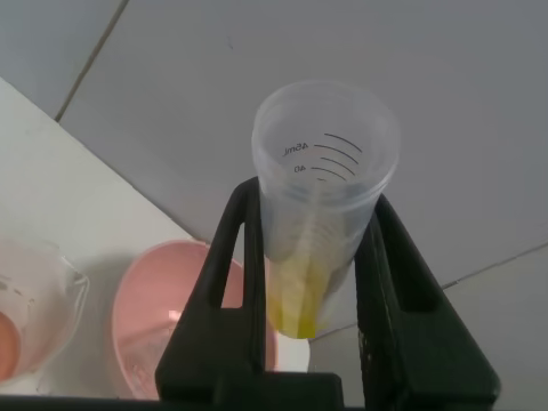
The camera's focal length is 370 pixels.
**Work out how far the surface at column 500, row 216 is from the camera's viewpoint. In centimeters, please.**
32.9 centimeters

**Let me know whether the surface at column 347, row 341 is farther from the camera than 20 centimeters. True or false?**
true

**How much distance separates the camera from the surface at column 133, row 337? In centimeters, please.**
30.3 centimeters

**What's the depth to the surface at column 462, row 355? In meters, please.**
0.068 meters

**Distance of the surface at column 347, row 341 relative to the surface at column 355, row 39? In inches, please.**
14.3 inches

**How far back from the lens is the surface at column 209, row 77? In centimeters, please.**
31.3 centimeters

